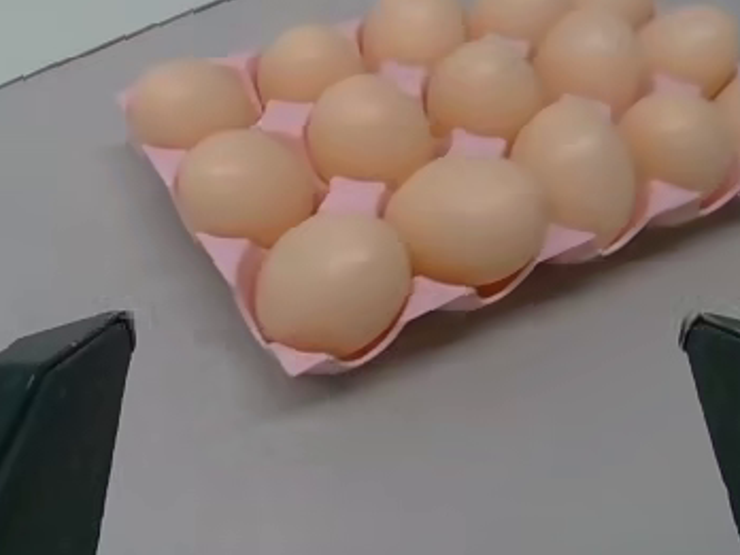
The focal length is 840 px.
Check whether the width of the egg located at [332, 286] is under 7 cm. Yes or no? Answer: Yes
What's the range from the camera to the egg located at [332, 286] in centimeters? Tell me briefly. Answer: Estimated at 22.6 cm.
